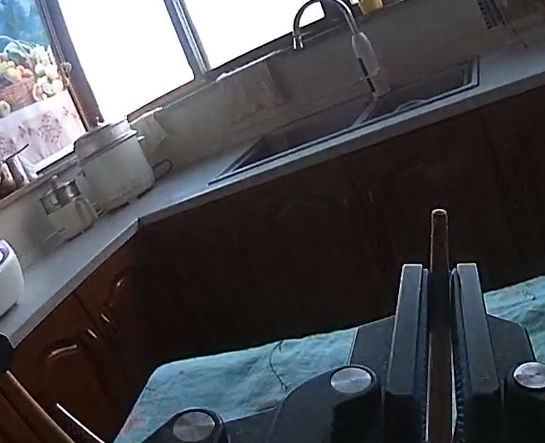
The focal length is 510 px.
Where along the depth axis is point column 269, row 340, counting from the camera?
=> 1.582 m
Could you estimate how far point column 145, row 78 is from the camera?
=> 2.202 m
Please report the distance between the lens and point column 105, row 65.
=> 2.265 m
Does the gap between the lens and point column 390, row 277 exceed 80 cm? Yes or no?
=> Yes
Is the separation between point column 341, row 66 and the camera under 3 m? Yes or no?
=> Yes
